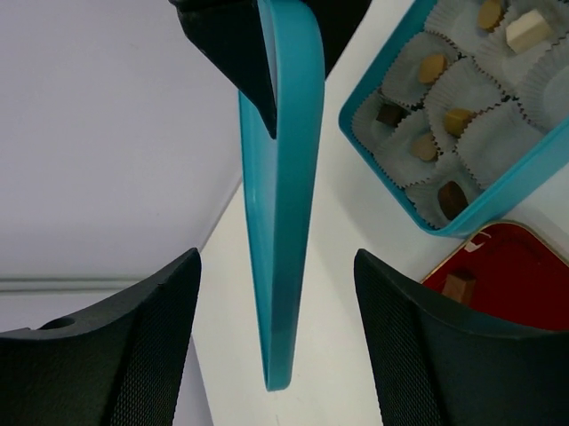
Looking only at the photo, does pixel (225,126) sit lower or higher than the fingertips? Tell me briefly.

In the photo, pixel (225,126) appears higher than the fingertips.

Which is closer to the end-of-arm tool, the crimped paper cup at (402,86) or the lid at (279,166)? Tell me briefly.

Should be the lid.

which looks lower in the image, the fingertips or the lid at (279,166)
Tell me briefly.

The fingertips are lower in the image.

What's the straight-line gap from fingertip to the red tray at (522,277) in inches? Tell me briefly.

approx 9.3 inches

